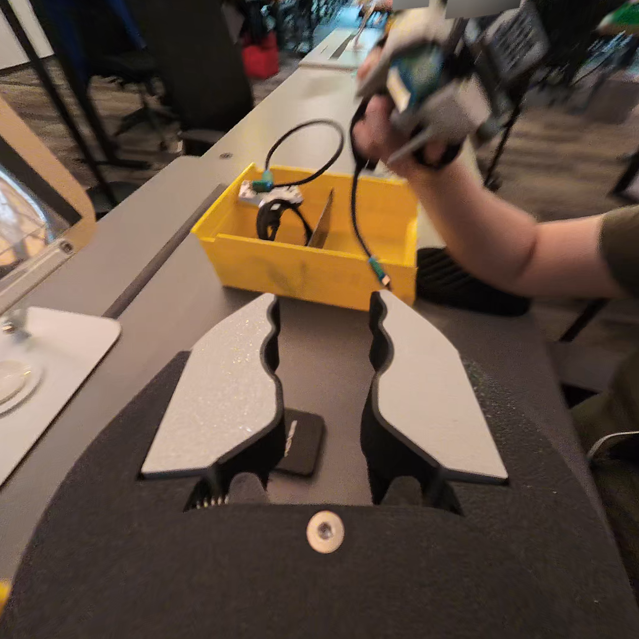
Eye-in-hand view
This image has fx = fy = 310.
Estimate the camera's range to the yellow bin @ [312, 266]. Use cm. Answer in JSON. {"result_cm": 39.2}
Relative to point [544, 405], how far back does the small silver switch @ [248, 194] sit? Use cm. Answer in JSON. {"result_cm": 12.2}
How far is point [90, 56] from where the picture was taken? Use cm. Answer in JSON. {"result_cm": 214.3}
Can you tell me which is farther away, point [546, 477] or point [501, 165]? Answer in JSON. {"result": "point [501, 165]"}
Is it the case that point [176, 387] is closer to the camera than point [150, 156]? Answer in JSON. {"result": true}
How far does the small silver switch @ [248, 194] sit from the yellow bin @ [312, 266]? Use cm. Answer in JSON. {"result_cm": 17.7}
